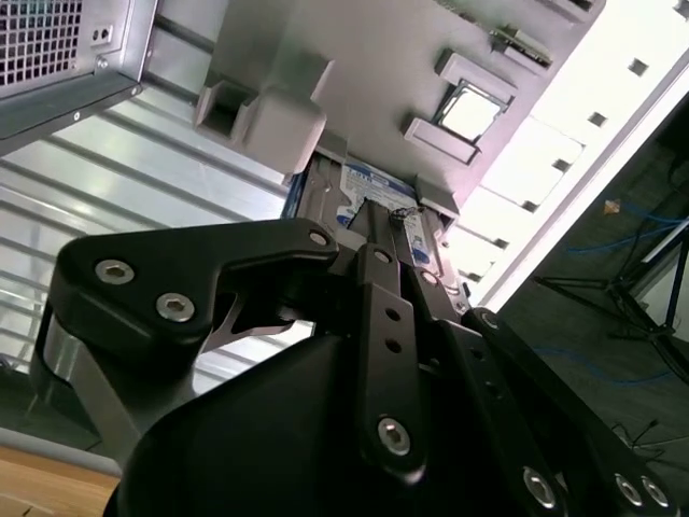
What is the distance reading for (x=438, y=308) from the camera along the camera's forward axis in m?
0.114

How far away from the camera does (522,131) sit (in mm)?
318

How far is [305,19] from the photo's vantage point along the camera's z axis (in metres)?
0.278

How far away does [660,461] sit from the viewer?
5.992 feet

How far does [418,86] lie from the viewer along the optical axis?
0.972ft

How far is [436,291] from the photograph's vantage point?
12.3cm

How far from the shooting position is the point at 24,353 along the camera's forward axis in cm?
45.7

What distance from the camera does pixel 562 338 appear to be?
147.3cm

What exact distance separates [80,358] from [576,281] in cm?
144.1

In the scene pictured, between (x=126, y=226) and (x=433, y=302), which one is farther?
(x=126, y=226)

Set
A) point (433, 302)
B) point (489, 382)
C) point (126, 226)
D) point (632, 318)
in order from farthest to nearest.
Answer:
1. point (632, 318)
2. point (126, 226)
3. point (433, 302)
4. point (489, 382)

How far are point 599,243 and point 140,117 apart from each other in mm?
1322

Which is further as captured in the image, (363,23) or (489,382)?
(363,23)

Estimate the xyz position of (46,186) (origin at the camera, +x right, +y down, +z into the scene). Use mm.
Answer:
(-249, -58, 355)

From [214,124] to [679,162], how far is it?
1303 mm

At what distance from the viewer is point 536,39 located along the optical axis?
0.912 ft

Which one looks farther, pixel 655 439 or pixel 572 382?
pixel 655 439

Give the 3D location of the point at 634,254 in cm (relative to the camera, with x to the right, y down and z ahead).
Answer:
(87.2, -0.4, 126.3)

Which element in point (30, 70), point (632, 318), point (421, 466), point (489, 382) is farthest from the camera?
point (632, 318)

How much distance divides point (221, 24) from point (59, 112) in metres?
0.123

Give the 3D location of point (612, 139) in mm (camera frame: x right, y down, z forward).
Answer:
(203, -88, 319)

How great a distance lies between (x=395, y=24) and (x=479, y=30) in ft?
0.181

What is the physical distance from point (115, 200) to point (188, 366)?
1.102 ft
